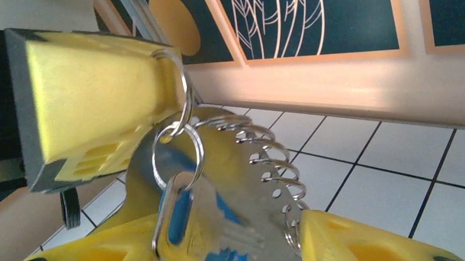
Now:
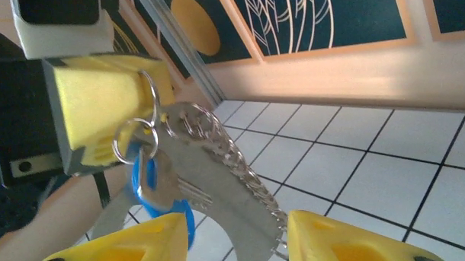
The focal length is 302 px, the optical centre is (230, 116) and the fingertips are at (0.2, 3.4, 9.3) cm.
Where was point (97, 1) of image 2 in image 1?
out of view
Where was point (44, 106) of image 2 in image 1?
[4, 94]
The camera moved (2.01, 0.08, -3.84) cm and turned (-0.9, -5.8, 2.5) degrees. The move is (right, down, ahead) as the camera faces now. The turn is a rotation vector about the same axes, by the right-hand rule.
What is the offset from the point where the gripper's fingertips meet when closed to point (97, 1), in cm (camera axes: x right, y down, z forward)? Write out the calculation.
In image 1: out of view, so can't triangulate
Estimated depth ≈ 18.0 cm
Right of the camera = (x - centre x) × depth / focal length = (97 - 230) × 18.0 / 302 = -7.9 cm
Down from the camera = (y - centre y) × depth / focal length = (1 - 116) × 18.0 / 302 = -6.9 cm
Offset = (right, down, depth) - fingertips = (-7.9, -6.9, 18.0) - (0.2, 3.4, 9.3) = (-8.1, -10.3, 8.7) cm
Between the fingers? no
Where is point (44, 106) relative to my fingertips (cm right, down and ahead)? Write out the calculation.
In image 1: (4, 94)
Lens distortion: small
Corrected for the turn = (4, 94) rotated by (0.9, 5.8, -2.5) degrees = (48, 99)
Shift in y = 99 - 106 = -7 px, too small to triangulate
Estimated depth ≈ 16.4 cm
Right of the camera = (x - centre x) × depth / focal length = (44 - 230) × 16.4 / 302 = -10.1 cm
Down from the camera = (y - centre y) × depth / focal length = (106 - 116) × 16.4 / 302 = -0.5 cm
Offset = (right, down, depth) - fingertips = (-10.1, -0.5, 16.4) - (0.2, 3.4, 9.3) = (-10.3, -3.9, 7.1) cm
Between the fingers? no
